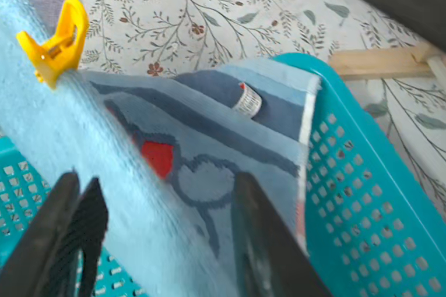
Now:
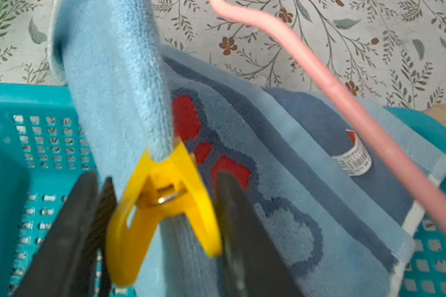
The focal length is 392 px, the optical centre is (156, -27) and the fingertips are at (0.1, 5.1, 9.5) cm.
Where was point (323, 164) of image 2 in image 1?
[227, 116]
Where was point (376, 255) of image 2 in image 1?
[283, 168]
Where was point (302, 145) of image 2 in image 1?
[208, 108]
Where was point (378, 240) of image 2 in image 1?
[282, 157]
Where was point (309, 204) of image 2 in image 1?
[224, 151]
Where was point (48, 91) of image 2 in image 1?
out of view
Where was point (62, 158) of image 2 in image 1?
[19, 216]
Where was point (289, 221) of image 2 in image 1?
[211, 169]
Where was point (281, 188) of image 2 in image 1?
[199, 147]
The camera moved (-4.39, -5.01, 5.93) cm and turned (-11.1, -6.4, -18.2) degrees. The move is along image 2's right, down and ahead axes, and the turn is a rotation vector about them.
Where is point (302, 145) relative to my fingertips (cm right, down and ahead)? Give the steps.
Match in image 1: (208, 108)
Lens distortion: small
Corrected for the turn = (208, 108) rotated by (11.1, 6.4, 18.2) degrees = (217, 46)
Disparity in y = 46 - 145 = -99 px
Pixels from centre = 46 - (-27) = 73 px
Depth = (focal length × move down - pixels from centre × move ahead) / disparity = (392 × (-5.01) - 73 × 5.93) / (-99) = (-1963.92 - 432.89) / (-99) = -2396.81 / (-99) = 24.2 cm
Right of the camera ≈ 9.0 cm
Down from the camera ≈ 9.9 cm
From the fingertips = (right, down, depth) - fingertips = (9.0, 9.9, 24.2) - (0.1, 5.1, 9.5) = (8.9, 4.8, 14.7) cm
Between the fingers? no
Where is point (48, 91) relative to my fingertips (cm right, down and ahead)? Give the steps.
Match in image 1: out of view, so can't triangulate
Estimated depth ≈ 25.3 cm
Right of the camera ≈ -7.0 cm
Down from the camera ≈ 7.1 cm
From the fingertips = (right, down, depth) - fingertips = (-7.0, 7.1, 25.3) - (0.1, 5.1, 9.5) = (-7.1, 2.0, 15.8) cm
Between the fingers? no
